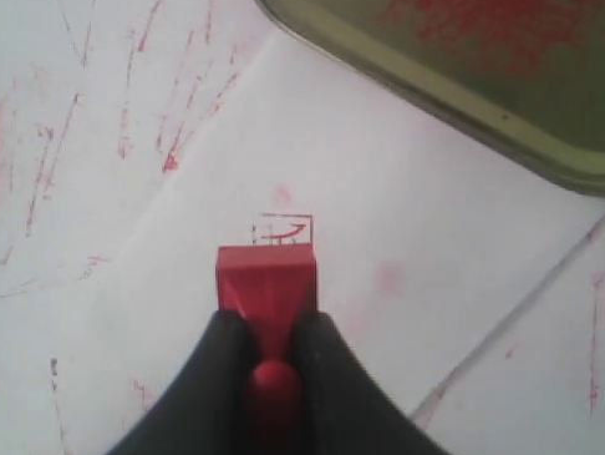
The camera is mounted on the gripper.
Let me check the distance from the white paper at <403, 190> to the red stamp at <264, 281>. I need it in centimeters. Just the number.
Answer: 8.2
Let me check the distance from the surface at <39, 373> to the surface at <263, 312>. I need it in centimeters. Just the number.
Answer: 14.9
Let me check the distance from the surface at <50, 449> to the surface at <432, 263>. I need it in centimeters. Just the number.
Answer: 16.0
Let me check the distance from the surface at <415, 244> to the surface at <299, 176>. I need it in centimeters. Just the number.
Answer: 4.1
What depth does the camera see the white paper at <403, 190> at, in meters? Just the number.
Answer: 0.184
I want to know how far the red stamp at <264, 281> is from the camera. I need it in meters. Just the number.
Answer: 0.115
